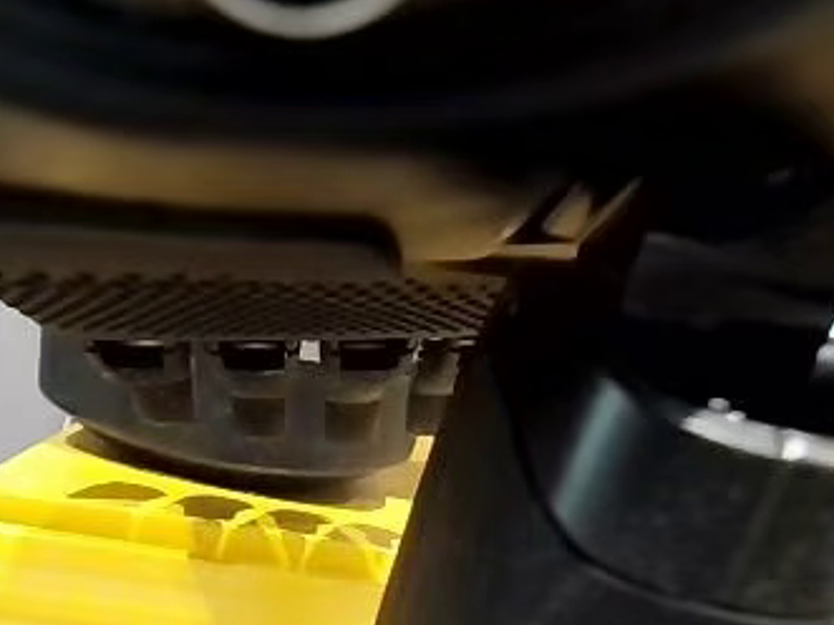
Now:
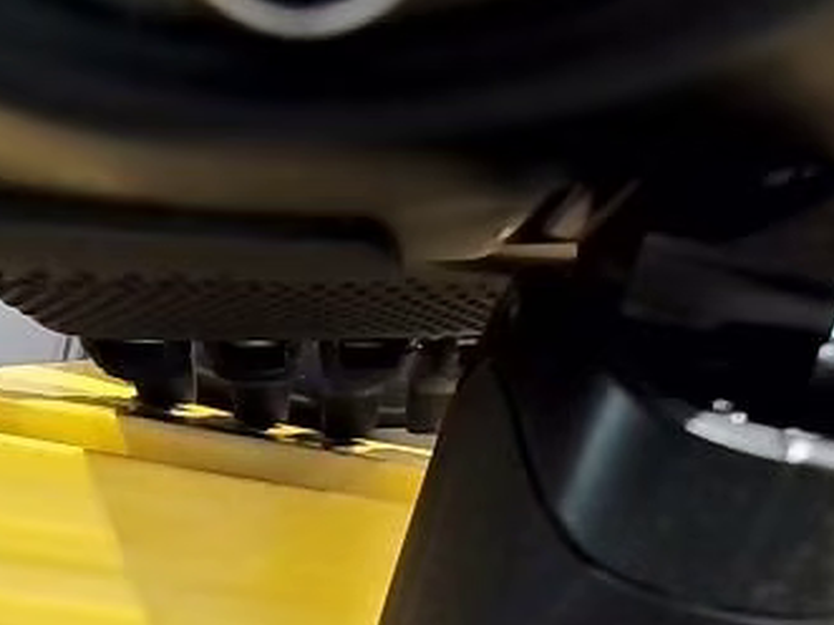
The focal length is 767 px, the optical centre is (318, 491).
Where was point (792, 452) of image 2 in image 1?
on the gripper
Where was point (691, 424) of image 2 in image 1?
on the gripper
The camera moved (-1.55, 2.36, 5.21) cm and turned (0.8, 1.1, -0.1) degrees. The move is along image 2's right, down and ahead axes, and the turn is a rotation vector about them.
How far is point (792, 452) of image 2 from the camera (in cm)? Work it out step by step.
Match in image 1: it moves with the camera, so can't triangulate
Depth by eye ≈ 4.9 cm
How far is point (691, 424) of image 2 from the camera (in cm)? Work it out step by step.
Match in image 1: it moves with the camera, so can't triangulate
Depth by eye ≈ 4.9 cm
